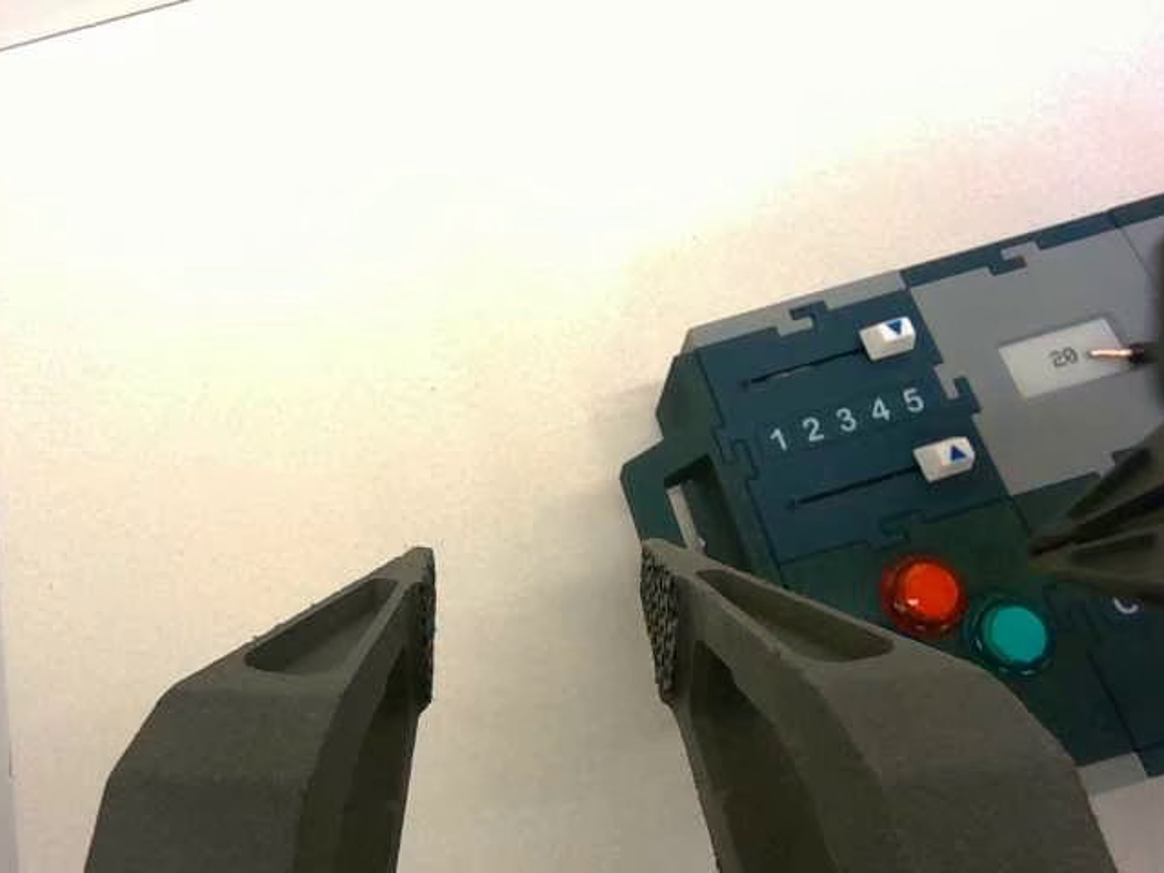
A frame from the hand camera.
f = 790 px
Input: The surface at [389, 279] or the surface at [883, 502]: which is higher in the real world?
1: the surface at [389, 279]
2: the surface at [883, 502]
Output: 2
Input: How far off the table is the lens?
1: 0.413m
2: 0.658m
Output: 1
